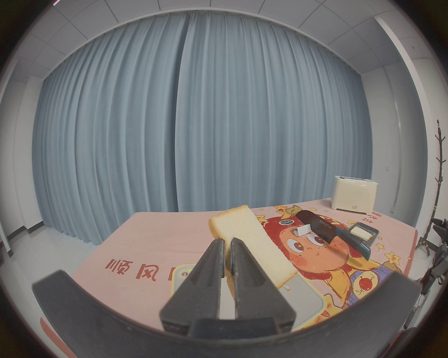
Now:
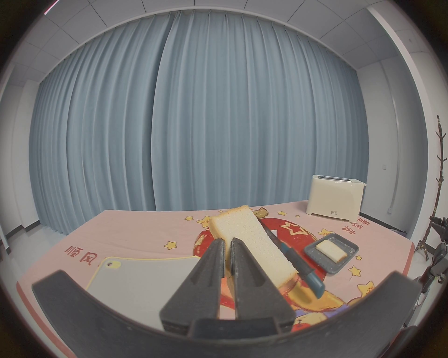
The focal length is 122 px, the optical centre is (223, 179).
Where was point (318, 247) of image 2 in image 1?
[351, 232]
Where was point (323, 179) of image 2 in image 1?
[344, 179]
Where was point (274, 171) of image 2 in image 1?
[291, 172]
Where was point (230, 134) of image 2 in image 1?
[253, 136]
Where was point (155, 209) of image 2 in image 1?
[177, 209]
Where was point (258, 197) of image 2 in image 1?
[276, 196]
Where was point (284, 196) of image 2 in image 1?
[300, 196]
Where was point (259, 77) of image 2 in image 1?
[276, 82]
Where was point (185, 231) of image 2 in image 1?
hidden
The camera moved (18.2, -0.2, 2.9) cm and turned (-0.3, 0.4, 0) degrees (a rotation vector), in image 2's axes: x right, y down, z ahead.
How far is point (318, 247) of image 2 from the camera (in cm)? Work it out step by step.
In image 1: (351, 232)
Lens distortion: too large to triangulate
Depth ~ 24.1 cm
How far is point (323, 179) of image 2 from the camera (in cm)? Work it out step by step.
In image 1: (344, 179)
Lens distortion: too large to triangulate
Depth ~ 39.6 cm
